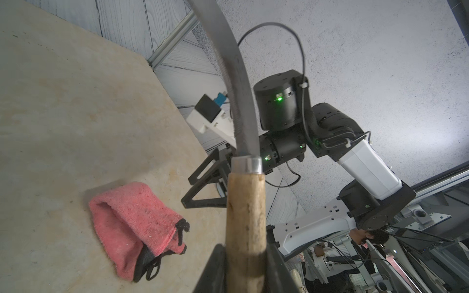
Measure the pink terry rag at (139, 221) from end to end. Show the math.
Actual size: about 14.3 cm
Endpoints: (121, 186), (160, 262)
Apparent size = sqrt((160 - 121)^2 + (262 - 186)^2) = 85 px
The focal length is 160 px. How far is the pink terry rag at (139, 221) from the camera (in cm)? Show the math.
Distance from the camera = focal length * actual size / apparent size = 160 * 14.3 / 85 = 26.9 cm
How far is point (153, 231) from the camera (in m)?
0.272
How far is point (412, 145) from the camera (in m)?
0.590
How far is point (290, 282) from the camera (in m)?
0.061
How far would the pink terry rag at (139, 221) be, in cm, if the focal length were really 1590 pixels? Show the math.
Distance from the camera = focal length * actual size / apparent size = 1590 * 14.3 / 85 = 267.5 cm
